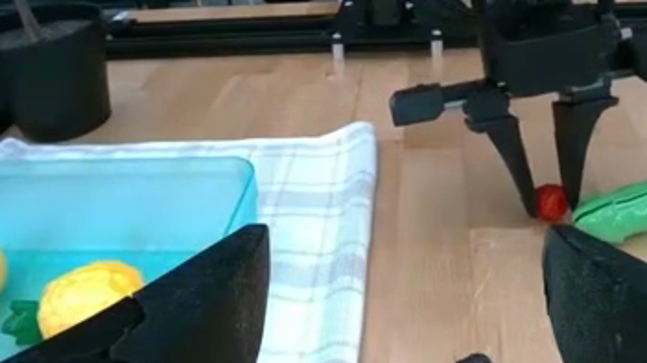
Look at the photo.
> Going to the teal tupperware and then back again, does the gripper move rightward first, in the camera's view? Return JSON.
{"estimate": "no"}
> Relative to the gripper in the camera image, which side does the teal tupperware leave unoccupied, left or right? Return JSON.
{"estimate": "right"}
